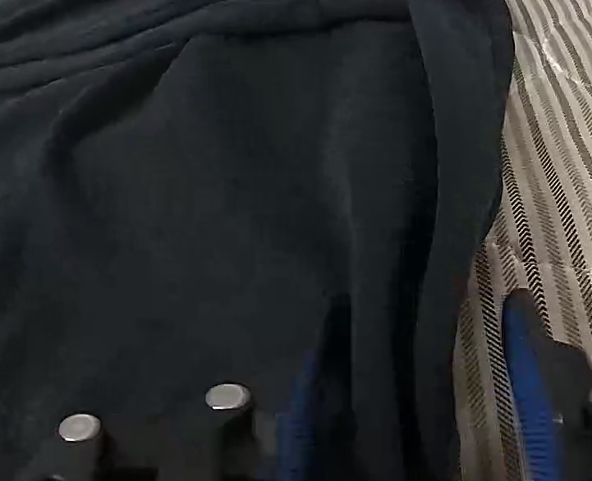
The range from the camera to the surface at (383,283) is 14 cm.
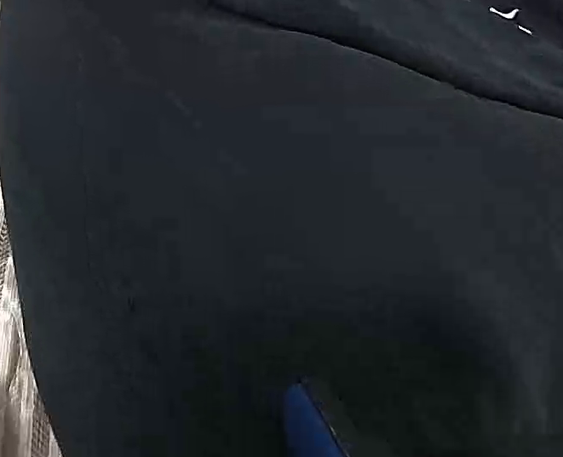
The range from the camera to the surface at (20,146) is 15 cm.
